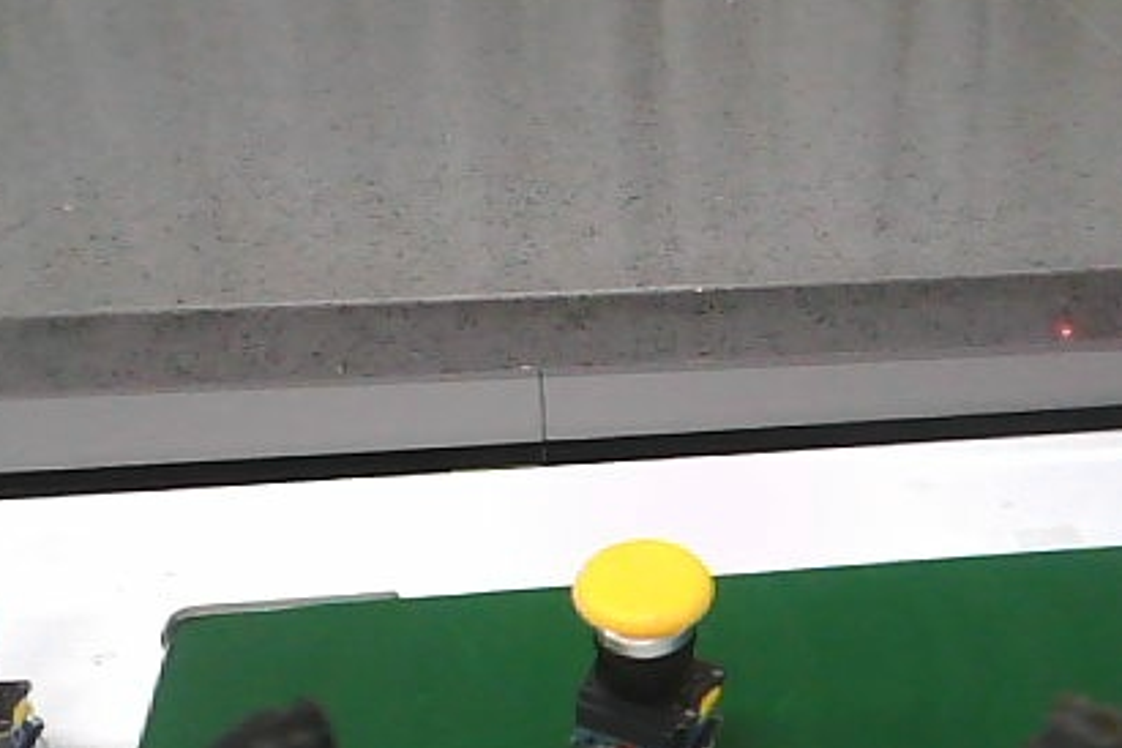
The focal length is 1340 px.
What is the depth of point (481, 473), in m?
0.647
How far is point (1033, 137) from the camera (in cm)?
74.6
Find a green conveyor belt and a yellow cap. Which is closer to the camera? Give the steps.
Green conveyor belt: at (888, 686), depth ≈ 43.3 cm
Yellow cap: at (640, 588), depth ≈ 36.2 cm
Compare the depths: 36.2 < 43.3
Closer to the camera: yellow cap
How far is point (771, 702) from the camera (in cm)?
42.8
